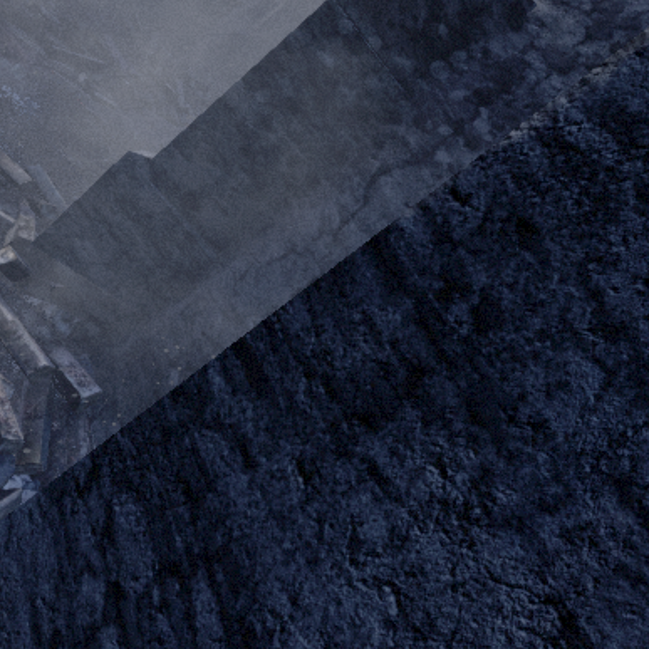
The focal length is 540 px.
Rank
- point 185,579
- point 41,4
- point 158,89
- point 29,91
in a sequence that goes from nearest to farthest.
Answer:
1. point 185,579
2. point 29,91
3. point 41,4
4. point 158,89

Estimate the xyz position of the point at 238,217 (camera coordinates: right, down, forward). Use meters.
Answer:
(-0.87, -1.12, 5.34)

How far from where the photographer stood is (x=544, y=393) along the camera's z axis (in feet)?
4.75

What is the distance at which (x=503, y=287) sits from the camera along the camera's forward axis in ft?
5.07

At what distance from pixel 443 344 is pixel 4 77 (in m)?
9.64

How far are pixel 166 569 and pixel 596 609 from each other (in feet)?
4.22

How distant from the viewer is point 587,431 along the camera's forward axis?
4.55 ft

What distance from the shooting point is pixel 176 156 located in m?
5.17

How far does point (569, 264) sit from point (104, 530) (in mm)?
1825

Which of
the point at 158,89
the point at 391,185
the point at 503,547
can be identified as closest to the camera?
the point at 503,547

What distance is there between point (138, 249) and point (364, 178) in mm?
2484

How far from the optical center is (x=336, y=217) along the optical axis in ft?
16.1

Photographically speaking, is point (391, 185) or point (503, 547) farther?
point (391, 185)

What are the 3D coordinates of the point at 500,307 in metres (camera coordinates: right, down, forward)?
(0.50, -0.06, 1.54)

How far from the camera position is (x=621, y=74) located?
4.90 feet

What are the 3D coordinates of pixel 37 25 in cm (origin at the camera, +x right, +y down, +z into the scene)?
(-559, -583, 969)

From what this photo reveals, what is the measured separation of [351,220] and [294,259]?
0.66 meters

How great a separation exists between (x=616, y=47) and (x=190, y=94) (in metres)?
14.8

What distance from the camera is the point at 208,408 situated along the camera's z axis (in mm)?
1957

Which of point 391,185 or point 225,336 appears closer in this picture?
point 391,185

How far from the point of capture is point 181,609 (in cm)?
184

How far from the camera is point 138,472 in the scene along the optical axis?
6.72ft

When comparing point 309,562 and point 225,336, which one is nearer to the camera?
point 309,562
